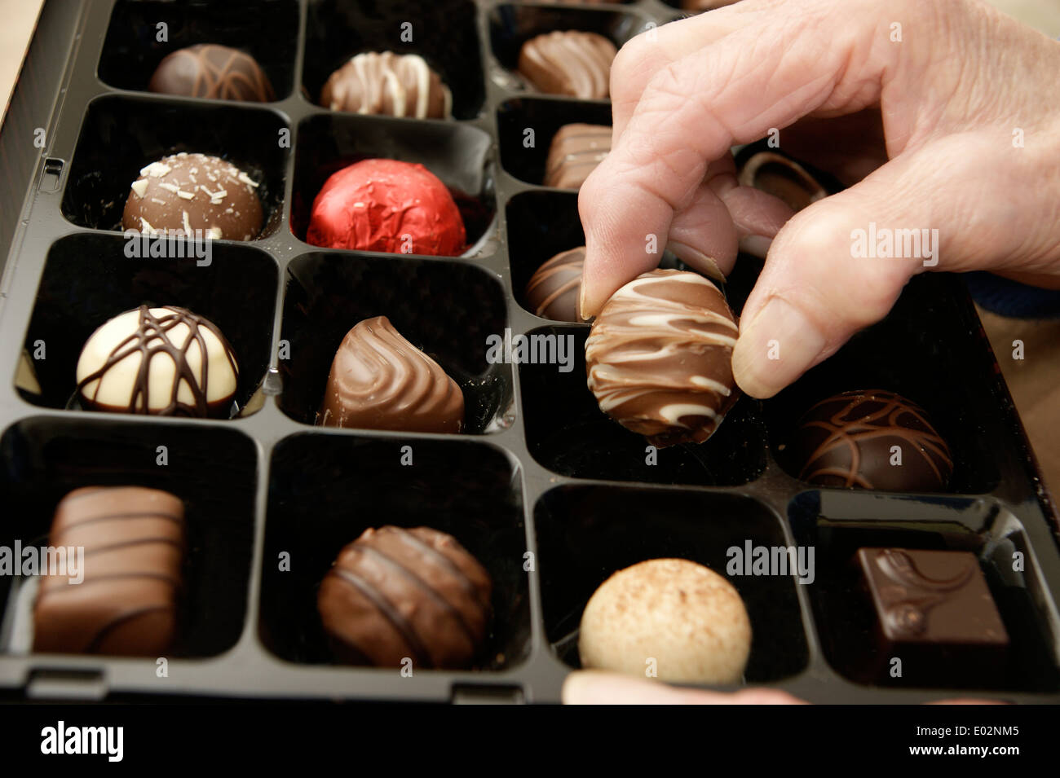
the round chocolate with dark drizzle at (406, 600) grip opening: 27mm
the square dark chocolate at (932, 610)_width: 21mm
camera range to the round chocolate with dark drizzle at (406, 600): 197mm
